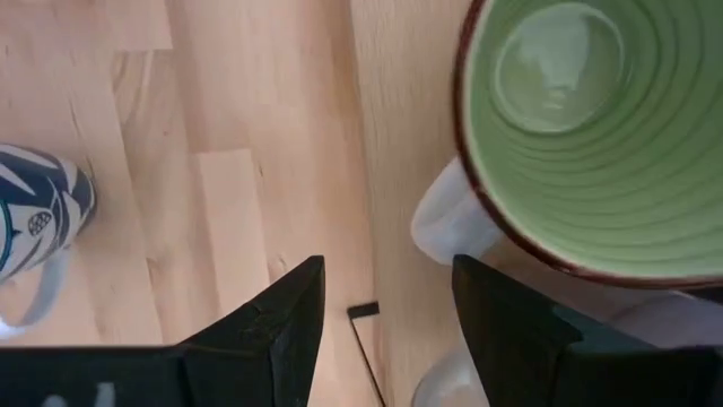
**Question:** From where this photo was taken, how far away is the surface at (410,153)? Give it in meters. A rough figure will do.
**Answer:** 0.17m.

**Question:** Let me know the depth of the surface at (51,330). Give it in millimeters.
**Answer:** 285mm.

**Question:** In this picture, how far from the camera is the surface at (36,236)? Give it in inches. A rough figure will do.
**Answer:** 8in.

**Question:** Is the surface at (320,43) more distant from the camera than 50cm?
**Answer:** No.

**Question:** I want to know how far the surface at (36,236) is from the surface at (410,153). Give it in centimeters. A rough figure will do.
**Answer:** 20cm.

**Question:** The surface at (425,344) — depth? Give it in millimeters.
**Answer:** 184mm.

